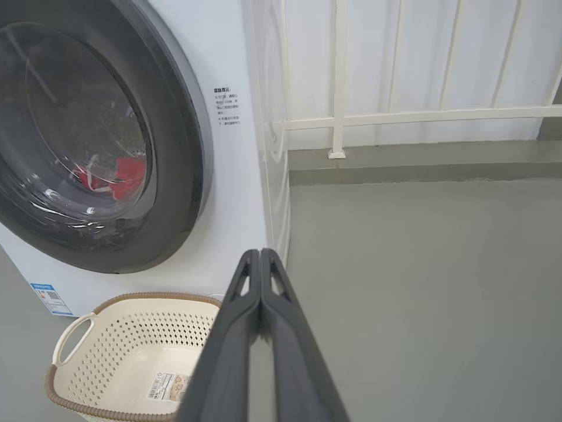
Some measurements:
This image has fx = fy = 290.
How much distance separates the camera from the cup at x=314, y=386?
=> I don't see any cup in this image.
What's the distance from my viewpoint to the spot at x=365, y=172?
=> 127.6 centimeters.
Point to a white railing, then give the depth in centimetres.
=> x=449, y=113, 128.2 centimeters
